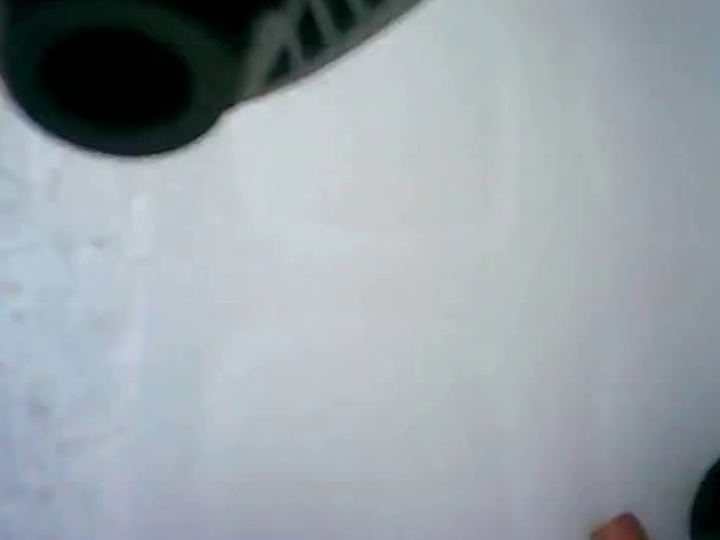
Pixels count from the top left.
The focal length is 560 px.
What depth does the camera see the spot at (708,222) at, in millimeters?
Close to 222 mm.
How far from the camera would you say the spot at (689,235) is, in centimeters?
Its depth is about 22.3 cm.
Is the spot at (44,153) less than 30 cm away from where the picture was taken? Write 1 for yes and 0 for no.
1
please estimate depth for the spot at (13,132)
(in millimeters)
Roughly 219 mm from the viewpoint.
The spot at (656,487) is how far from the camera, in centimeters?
Roughly 26.1 cm from the viewpoint.
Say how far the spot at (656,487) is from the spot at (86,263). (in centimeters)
Close to 27.1 cm.
